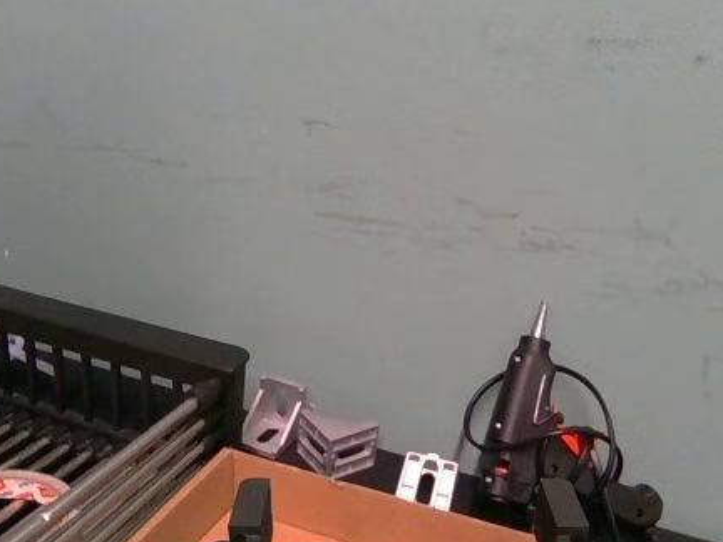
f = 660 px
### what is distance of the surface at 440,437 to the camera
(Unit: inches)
18.4 in

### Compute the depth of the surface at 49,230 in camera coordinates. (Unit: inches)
21.5 in

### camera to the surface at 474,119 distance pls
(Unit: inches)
16.2 in

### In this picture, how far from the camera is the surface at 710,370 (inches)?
15.6 in

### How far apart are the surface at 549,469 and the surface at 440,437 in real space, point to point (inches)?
4.0 in

